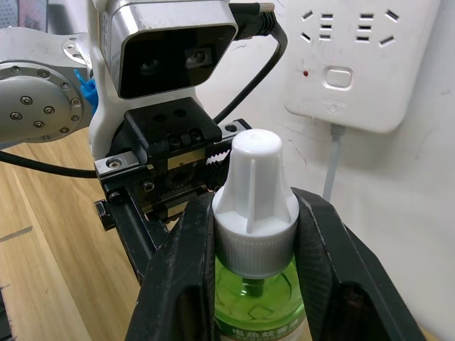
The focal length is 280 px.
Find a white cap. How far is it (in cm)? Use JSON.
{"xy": [254, 206], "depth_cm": 7.3}
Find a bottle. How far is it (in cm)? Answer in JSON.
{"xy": [258, 298], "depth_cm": 9.1}
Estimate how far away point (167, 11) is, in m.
0.085
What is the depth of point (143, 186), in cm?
12.2
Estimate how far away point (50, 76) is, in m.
0.151
